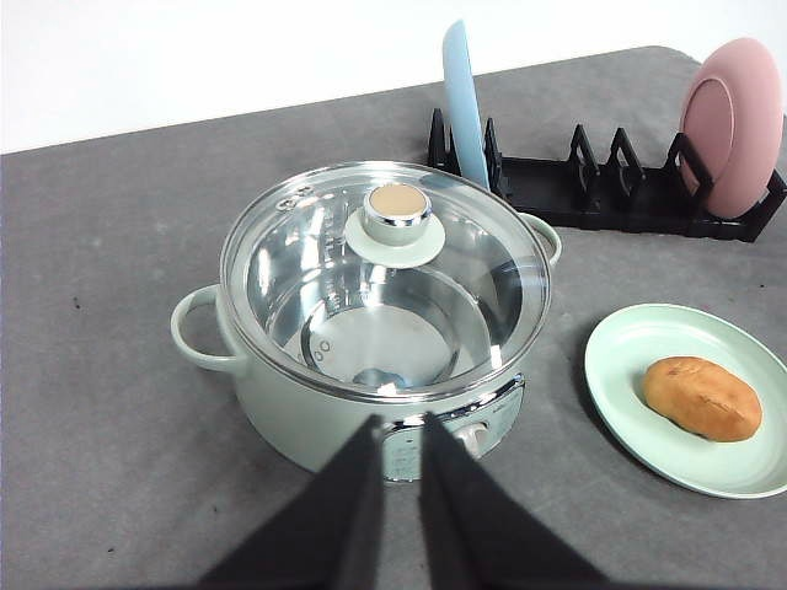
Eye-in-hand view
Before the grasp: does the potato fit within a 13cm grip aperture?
yes
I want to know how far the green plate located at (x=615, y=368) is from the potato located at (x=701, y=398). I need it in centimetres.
8.8cm
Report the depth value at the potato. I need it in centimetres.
47.0cm
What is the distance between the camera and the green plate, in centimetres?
54.4cm
